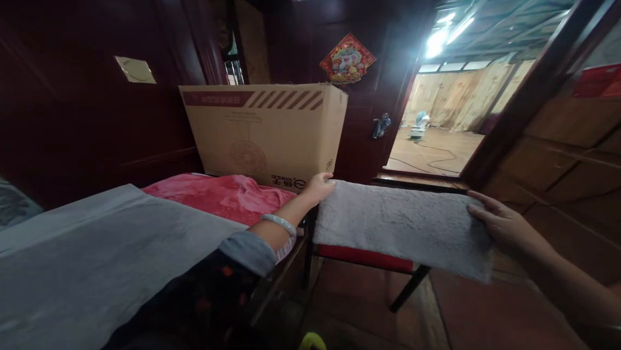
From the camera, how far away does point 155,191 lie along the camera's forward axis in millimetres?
667

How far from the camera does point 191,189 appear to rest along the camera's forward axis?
655 mm

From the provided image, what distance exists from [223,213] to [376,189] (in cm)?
47.4

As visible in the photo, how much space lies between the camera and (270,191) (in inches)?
26.30

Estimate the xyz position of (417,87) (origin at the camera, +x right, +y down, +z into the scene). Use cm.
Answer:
(303.9, -326.7, 495.2)

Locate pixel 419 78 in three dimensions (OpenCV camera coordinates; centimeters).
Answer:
(301.0, -348.3, 479.6)

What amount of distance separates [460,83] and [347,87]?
4.867 metres

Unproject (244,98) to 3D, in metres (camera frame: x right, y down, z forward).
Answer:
(-0.219, -0.334, 0.557)

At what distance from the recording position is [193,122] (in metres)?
0.694

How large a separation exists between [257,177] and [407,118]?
659.9 centimetres

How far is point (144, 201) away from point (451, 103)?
23.686ft

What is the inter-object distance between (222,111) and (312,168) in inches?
17.02

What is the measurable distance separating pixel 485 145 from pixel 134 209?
260.4 cm

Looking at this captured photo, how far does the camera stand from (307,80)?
1519 mm

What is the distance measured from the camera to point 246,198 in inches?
24.34

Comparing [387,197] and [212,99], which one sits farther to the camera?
[212,99]

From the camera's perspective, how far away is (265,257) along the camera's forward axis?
0.748ft

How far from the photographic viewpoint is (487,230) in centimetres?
31.0

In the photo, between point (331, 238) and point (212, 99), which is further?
point (212, 99)

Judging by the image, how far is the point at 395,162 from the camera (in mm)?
2586

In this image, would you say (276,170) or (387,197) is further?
(276,170)
